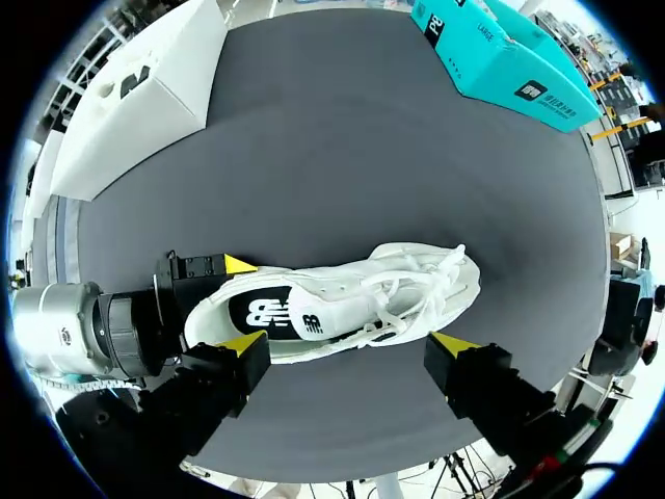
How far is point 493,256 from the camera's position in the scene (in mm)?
263

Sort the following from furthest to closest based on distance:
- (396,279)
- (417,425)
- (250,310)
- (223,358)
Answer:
(417,425), (250,310), (396,279), (223,358)

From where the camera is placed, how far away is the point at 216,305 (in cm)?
15.6

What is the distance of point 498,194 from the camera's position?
0.857 ft

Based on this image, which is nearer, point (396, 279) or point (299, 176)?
point (396, 279)

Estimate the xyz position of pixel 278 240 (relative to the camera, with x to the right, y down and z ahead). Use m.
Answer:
(-0.079, -0.017, 0.240)

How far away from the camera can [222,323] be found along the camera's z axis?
0.592 ft

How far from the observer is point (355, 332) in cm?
17.2

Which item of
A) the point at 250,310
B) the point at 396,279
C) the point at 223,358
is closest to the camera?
the point at 223,358

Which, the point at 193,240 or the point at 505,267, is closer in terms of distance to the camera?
the point at 193,240

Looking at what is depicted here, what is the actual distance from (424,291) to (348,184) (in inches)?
5.88

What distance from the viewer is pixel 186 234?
230 mm

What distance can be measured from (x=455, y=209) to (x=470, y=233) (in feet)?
0.12

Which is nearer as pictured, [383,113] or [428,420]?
[383,113]

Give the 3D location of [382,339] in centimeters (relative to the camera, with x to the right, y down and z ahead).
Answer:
(3.0, 7.1, 17.5)

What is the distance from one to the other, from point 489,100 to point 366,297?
1.295 ft

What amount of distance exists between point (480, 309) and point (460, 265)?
0.12 metres

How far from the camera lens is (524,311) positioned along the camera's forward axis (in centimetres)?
27.4

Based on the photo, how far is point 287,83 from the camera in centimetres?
23.3

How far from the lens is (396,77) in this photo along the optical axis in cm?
24.4

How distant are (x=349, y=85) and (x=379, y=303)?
287 mm

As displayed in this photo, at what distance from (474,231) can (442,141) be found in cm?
13.1

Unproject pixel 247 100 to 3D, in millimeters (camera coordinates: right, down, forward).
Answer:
(-144, -222, 229)
